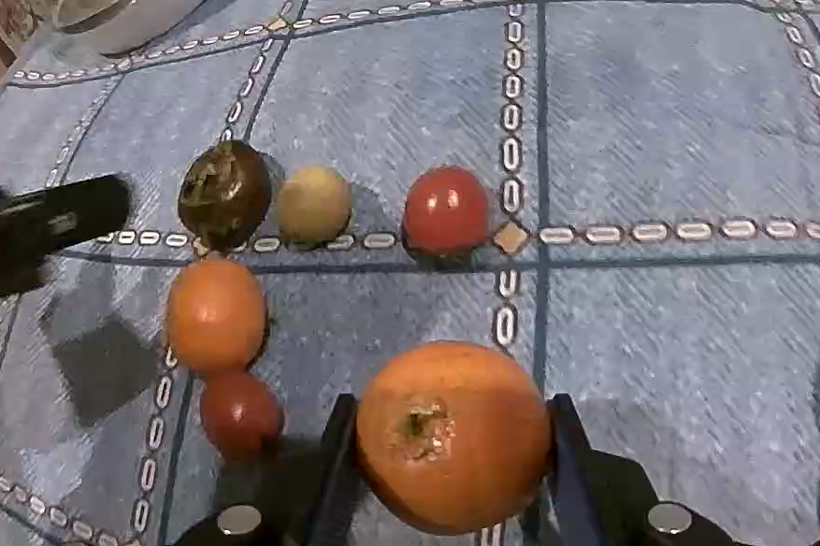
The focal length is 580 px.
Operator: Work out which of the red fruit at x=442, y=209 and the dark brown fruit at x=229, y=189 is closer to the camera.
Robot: The red fruit.
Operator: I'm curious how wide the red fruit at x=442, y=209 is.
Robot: Around 1.1 in.
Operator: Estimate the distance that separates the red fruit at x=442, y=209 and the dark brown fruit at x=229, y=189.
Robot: Around 3.5 in.
